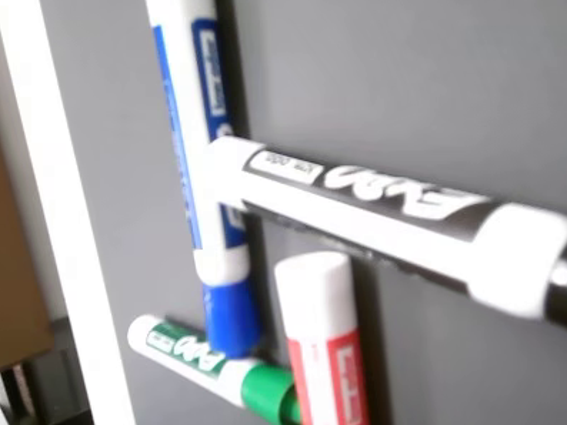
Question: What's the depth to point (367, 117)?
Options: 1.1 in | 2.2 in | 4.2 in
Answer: 4.2 in

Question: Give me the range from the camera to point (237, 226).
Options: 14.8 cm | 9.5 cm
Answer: 14.8 cm

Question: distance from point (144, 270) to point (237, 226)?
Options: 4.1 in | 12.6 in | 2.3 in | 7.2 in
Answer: 4.1 in

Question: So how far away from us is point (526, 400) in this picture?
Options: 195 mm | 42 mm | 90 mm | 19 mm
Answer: 90 mm

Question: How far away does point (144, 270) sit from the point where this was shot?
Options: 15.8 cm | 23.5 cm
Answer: 23.5 cm

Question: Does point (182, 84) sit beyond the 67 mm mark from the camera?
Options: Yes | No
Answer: Yes

